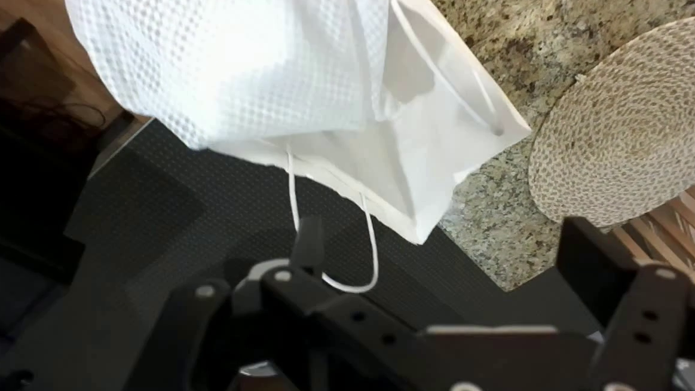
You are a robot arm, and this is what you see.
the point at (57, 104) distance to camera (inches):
54
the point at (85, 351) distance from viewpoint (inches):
81
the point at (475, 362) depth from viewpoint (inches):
3
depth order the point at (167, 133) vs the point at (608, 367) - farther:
point at (167, 133)
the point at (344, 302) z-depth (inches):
4
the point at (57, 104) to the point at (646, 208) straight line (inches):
62
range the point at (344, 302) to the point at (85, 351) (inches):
95
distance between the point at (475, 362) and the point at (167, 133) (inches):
61
